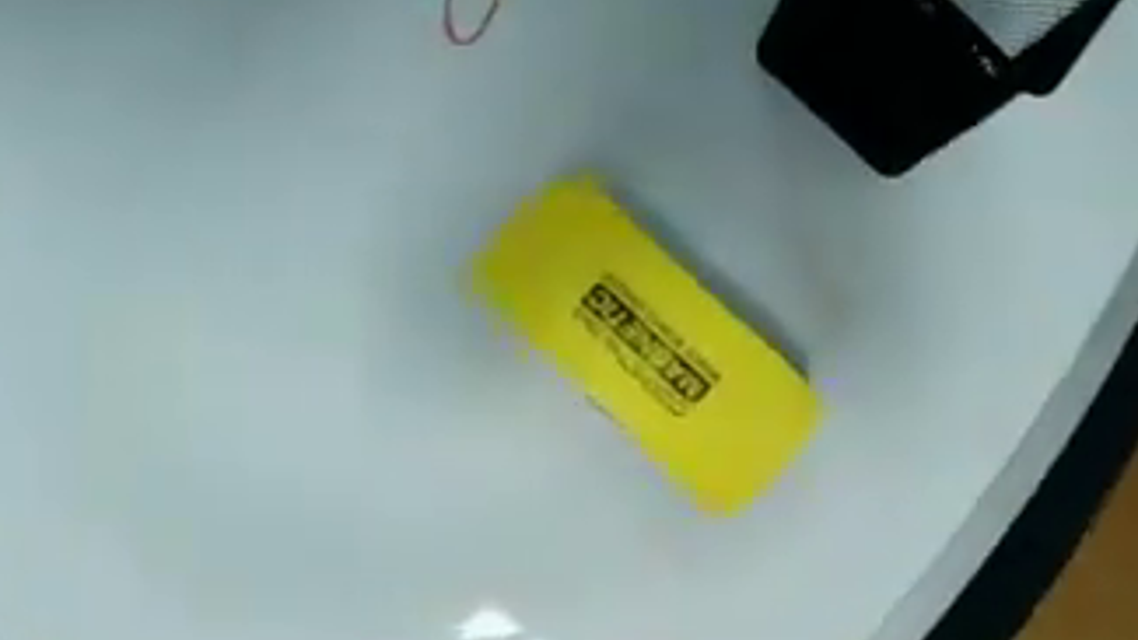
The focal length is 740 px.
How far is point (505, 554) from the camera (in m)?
0.24
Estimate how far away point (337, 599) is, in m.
0.24
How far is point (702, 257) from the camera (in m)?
0.24
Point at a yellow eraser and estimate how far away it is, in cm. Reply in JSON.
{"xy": [572, 274], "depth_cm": 21.9}
